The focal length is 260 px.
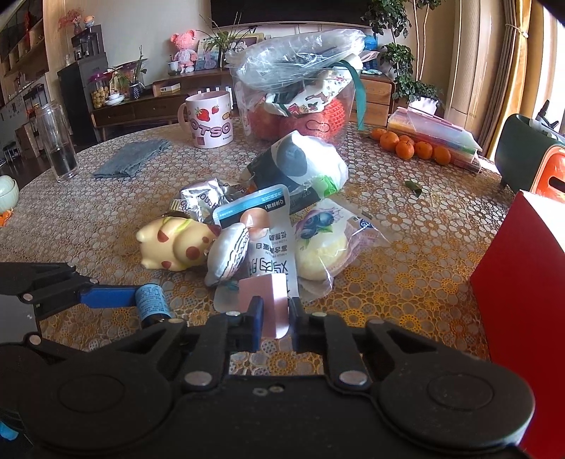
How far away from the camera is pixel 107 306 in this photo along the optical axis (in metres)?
0.167

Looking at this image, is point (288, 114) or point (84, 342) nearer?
point (84, 342)

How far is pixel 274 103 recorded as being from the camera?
359mm

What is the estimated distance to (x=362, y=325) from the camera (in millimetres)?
191

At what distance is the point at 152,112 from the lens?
1.731 m

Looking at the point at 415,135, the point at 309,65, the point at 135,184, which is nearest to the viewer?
the point at 309,65

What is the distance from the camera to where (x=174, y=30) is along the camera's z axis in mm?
1497

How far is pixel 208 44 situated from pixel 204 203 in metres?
2.002

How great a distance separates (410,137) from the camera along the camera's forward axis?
16.37 inches

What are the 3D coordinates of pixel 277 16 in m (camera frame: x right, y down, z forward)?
(0.006, -1.544, 1.315)

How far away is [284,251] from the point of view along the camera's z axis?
0.212m

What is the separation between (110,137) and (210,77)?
1.238 m

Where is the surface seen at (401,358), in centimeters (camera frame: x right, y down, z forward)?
(3.4, 3.2, 6.0)

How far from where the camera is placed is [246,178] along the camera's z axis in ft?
0.883

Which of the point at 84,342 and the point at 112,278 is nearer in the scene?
the point at 84,342

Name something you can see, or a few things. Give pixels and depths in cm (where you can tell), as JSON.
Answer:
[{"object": "grey cloth", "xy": [134, 157], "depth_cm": 42.5}, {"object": "pink card", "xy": [265, 300]}, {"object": "red box", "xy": [523, 300]}]

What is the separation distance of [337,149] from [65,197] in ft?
1.652

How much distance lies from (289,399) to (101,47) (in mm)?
3027
